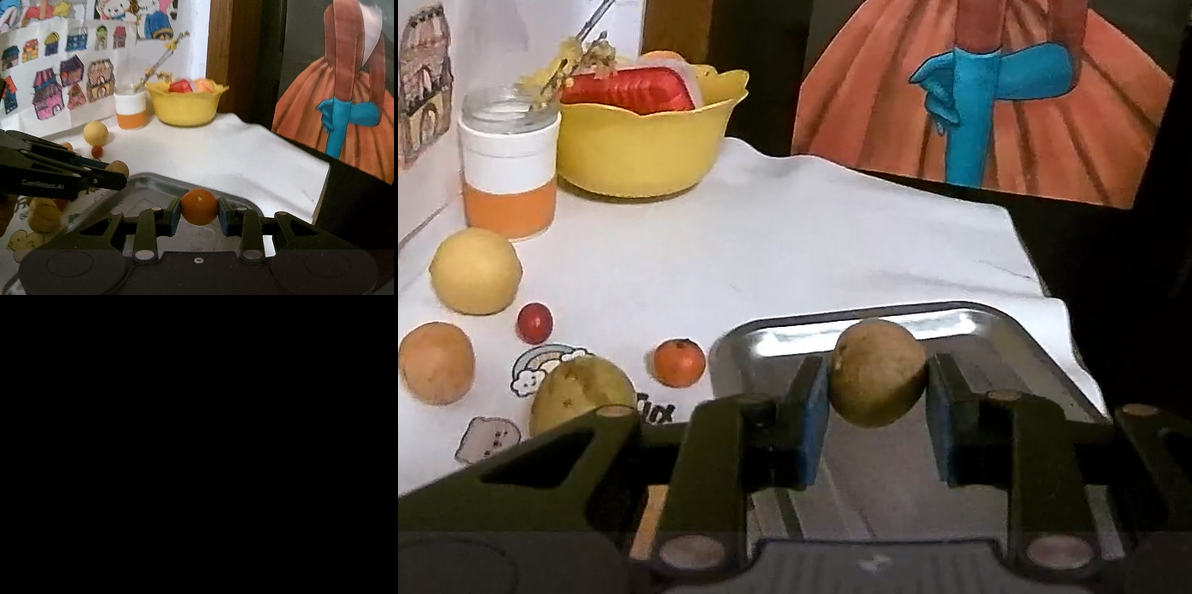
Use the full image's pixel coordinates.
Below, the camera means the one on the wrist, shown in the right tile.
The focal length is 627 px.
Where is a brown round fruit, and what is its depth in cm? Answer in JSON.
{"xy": [879, 358], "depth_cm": 15.1}
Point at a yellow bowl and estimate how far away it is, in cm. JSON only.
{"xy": [652, 140], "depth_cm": 48.9}
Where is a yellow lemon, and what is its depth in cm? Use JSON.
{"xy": [474, 269], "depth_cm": 32.7}
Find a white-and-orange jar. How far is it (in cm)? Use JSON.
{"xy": [509, 162], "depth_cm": 40.3}
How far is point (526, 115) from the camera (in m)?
0.417
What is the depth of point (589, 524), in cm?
6.3
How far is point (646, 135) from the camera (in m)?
0.482
